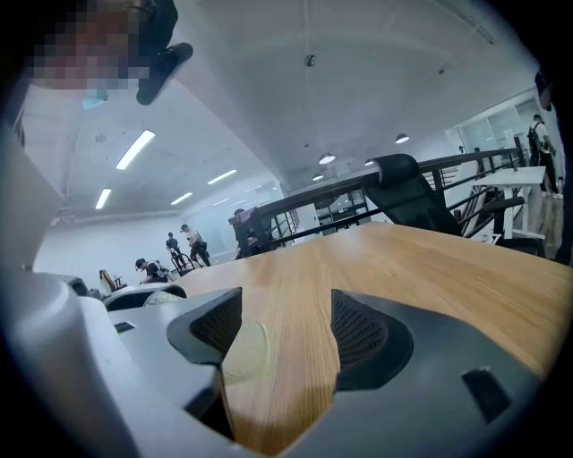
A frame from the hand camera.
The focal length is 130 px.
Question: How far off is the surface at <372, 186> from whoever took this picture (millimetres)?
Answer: 634 millimetres

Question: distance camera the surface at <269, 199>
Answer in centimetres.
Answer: 559.9 centimetres

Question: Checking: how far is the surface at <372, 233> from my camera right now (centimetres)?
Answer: 51.2 centimetres

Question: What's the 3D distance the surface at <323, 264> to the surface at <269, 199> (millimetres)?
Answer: 5415 millimetres

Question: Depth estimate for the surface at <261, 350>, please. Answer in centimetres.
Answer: 15.8 centimetres

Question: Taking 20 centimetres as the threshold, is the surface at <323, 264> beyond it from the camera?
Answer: yes

